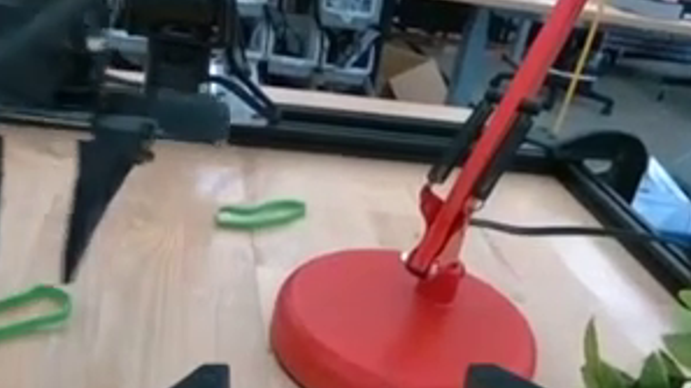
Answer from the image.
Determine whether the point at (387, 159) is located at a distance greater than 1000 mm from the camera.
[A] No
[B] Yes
A
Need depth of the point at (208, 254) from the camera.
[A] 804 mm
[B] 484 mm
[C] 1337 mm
B
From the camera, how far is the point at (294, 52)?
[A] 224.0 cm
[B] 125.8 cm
A
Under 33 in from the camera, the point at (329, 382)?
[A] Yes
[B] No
A
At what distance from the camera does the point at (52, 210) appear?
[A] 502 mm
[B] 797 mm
A
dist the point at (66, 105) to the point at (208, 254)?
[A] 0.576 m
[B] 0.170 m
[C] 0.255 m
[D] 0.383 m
B
